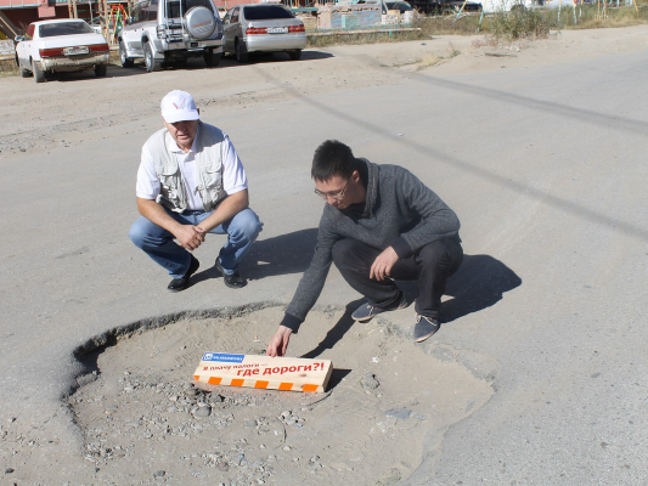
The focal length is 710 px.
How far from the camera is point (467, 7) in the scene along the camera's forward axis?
149 ft

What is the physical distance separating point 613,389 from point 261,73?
14277mm

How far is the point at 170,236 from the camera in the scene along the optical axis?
4.72 meters

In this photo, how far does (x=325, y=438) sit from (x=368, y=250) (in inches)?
45.4

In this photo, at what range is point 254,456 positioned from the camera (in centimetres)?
314

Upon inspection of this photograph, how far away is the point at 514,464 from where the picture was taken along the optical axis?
2.89m

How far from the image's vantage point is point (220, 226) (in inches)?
189

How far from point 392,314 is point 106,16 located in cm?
2308

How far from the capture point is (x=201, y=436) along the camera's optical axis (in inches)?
130

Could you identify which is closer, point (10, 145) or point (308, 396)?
point (308, 396)

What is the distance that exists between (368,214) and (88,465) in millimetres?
1853

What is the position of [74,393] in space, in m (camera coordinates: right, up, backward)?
(-1.30, -0.78, -3.67)

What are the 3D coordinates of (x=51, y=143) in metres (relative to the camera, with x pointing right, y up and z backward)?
(-3.75, 1.36, -9.69)

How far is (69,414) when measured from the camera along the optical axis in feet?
11.3

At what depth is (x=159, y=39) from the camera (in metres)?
17.2

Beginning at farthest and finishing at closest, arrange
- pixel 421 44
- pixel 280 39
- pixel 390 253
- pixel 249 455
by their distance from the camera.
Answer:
1. pixel 421 44
2. pixel 280 39
3. pixel 390 253
4. pixel 249 455

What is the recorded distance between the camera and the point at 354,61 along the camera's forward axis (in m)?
18.9

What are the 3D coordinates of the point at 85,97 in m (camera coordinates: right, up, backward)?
(-4.69, 2.86, -13.89)

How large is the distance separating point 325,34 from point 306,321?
21.6 metres

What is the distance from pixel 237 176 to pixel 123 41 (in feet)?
52.3

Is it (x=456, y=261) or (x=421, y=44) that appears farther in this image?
(x=421, y=44)

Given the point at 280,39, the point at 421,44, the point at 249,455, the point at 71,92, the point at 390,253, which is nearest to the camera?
the point at 249,455

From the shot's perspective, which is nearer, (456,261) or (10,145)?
(456,261)
